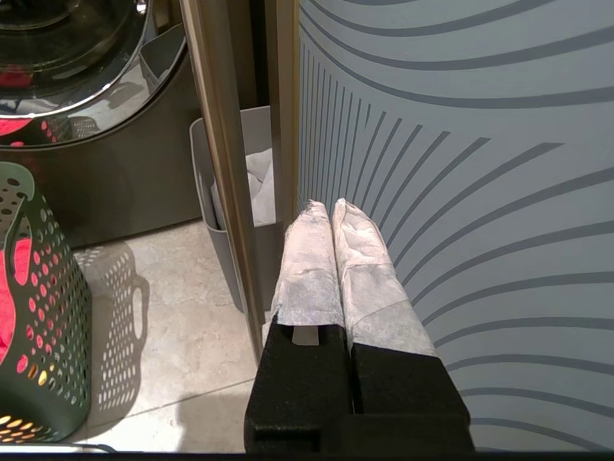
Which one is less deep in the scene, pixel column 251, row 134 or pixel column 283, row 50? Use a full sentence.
In this photo, of pixel column 251, row 134 and pixel column 283, row 50, the one closer to the camera is pixel column 283, row 50.
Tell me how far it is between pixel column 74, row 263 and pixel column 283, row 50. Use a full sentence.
The 3D distance between pixel column 74, row 263 and pixel column 283, row 50 comes to 25.0 inches.
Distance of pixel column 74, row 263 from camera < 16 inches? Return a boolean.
false
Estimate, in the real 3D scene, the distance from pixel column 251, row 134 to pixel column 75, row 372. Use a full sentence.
The distance from pixel column 251, row 134 to pixel column 75, row 372 is 19.3 inches.
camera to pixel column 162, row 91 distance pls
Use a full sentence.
The camera sees pixel column 162, row 91 at a depth of 26.0 inches.
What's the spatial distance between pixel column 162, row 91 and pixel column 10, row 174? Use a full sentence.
Going straight from pixel column 162, row 91 to pixel column 10, row 174 covers 10.7 inches.
